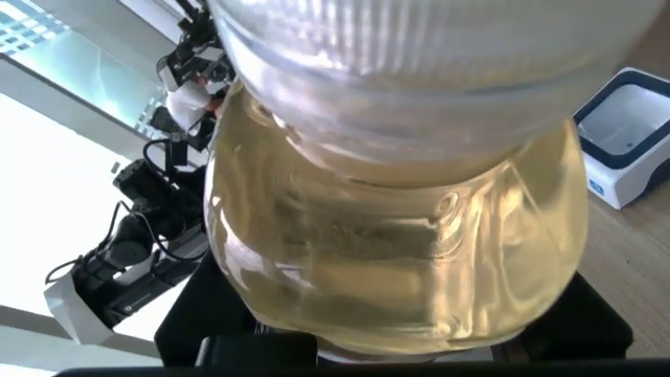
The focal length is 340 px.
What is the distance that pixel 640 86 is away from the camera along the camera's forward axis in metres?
0.368

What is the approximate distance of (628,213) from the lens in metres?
0.368

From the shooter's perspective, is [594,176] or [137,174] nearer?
[594,176]

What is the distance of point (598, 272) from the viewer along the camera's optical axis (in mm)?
357

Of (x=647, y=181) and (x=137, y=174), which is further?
(x=137, y=174)

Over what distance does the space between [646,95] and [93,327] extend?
81.6cm

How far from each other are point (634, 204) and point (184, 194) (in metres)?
0.573

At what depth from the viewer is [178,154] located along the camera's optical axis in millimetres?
522

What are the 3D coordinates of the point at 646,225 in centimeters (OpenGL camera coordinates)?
(32.1, -4.0, -35.1)

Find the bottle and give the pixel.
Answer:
[398, 209]

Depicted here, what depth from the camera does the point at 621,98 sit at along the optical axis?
0.373 m

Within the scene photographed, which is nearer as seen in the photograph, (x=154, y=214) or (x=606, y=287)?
(x=606, y=287)

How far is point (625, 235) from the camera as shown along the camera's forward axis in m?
0.359

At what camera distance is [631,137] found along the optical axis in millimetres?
346

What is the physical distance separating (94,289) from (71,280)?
0.038m

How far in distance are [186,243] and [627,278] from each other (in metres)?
0.562

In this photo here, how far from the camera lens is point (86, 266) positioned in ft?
1.809

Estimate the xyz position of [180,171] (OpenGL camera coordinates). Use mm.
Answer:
(-237, 24, -524)
